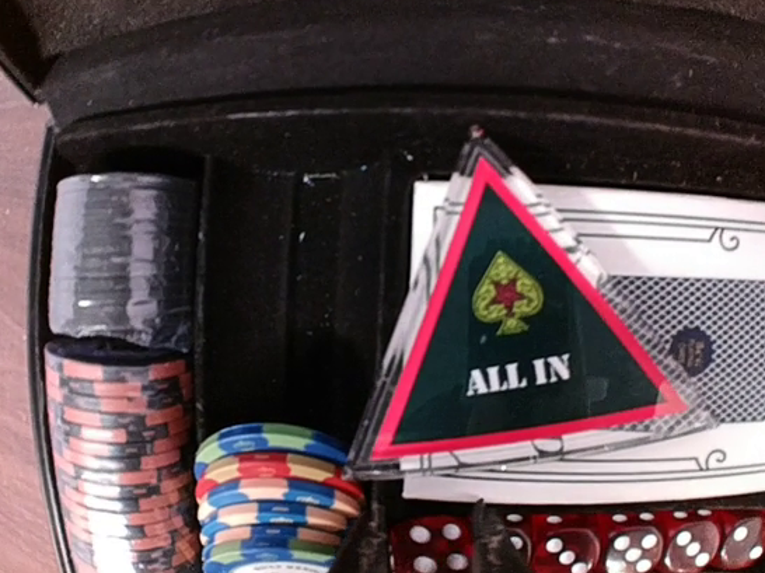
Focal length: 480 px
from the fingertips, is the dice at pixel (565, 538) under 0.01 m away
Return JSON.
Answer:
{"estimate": false}
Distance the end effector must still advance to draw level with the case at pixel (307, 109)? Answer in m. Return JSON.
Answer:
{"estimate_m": 0.023}
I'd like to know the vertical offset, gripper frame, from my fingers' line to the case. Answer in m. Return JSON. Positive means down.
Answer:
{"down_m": -0.082}
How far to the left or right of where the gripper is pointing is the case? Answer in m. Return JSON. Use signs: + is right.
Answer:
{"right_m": -0.022}
